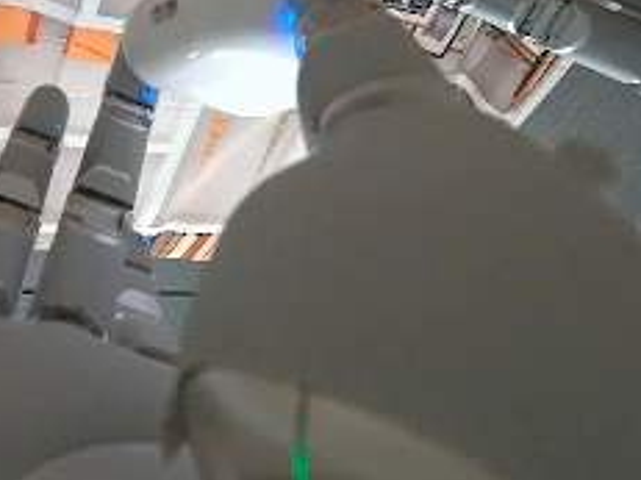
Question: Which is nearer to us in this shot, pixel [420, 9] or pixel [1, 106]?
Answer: pixel [1, 106]

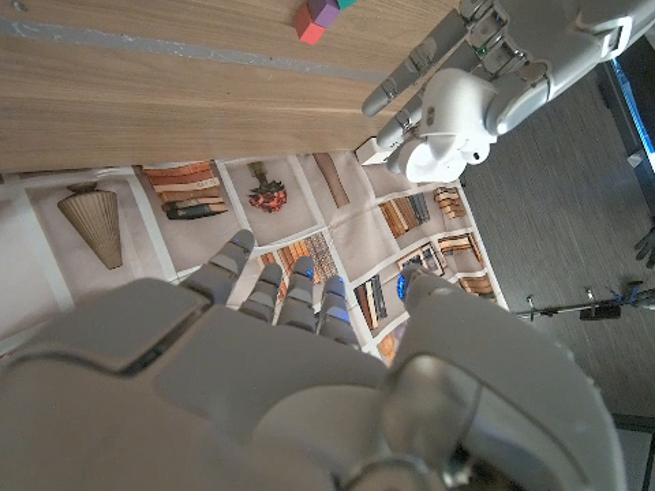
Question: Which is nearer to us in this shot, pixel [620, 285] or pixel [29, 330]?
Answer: pixel [29, 330]

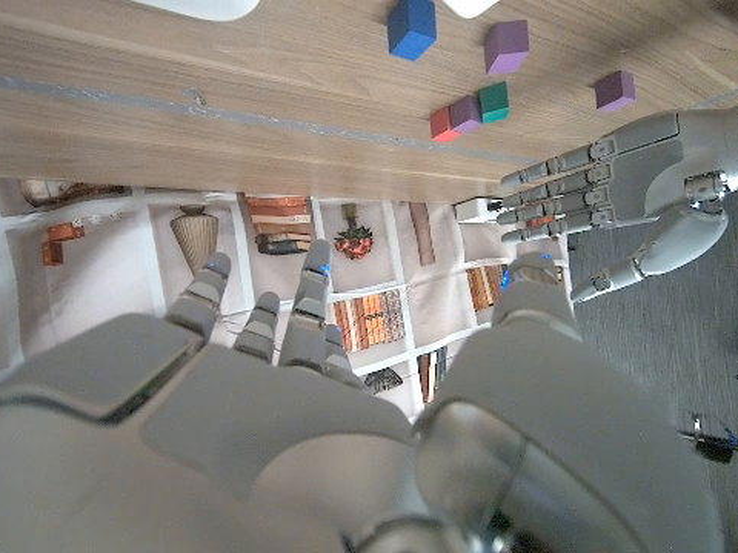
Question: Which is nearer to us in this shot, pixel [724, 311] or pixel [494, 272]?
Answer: pixel [494, 272]

